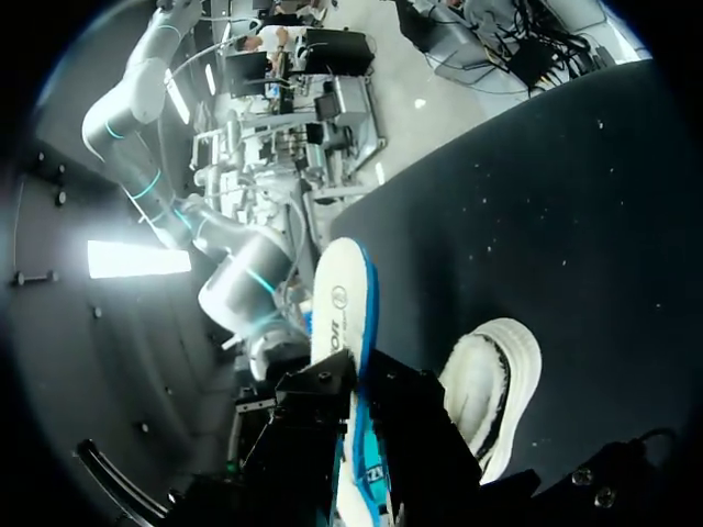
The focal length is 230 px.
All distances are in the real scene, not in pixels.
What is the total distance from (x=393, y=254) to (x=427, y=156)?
16.6 centimetres

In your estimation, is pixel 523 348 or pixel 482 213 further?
pixel 482 213

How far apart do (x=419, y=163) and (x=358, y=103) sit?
5.587 ft

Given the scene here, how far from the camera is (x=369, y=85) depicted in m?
1.494

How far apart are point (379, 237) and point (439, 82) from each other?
110.3 cm

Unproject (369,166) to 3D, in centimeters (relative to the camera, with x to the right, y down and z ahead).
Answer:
(10.5, -88.9, 186.7)

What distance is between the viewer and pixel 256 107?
3.186 meters

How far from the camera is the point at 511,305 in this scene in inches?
6.60

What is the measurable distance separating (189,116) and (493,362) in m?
5.396

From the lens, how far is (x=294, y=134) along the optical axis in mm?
3159

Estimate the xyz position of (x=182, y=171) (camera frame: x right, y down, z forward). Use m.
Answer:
(-3.438, -1.924, 3.310)

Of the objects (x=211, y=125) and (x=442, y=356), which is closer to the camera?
(x=442, y=356)

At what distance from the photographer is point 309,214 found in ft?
4.030

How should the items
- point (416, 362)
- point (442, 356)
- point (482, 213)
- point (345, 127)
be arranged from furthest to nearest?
point (345, 127) → point (416, 362) → point (442, 356) → point (482, 213)

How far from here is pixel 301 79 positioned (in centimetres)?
242.6

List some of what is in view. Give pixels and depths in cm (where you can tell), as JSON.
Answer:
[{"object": "shoe", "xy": [489, 384]}, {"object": "insole", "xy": [343, 331], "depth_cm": 11.1}]

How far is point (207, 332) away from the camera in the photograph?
3884 mm

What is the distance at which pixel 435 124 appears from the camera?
40.59 inches
